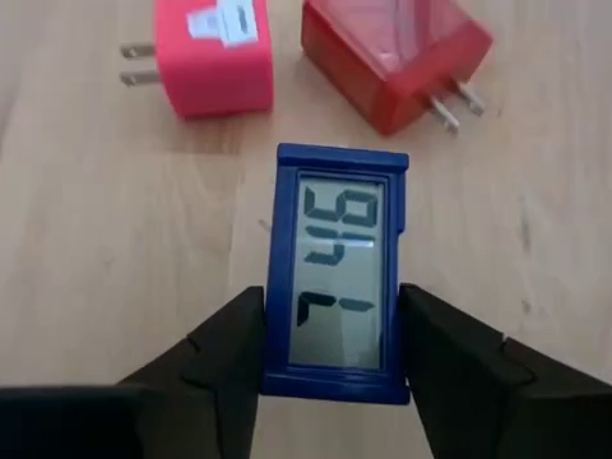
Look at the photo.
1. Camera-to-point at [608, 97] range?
Seen from the camera, the point at [608, 97] lies at a depth of 17.3 centimetres.
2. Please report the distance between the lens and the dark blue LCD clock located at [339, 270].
Seen from the camera, the dark blue LCD clock located at [339, 270] lies at a depth of 10.1 centimetres.
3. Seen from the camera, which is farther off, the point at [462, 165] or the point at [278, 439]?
As for the point at [462, 165] and the point at [278, 439], the farther away is the point at [462, 165].
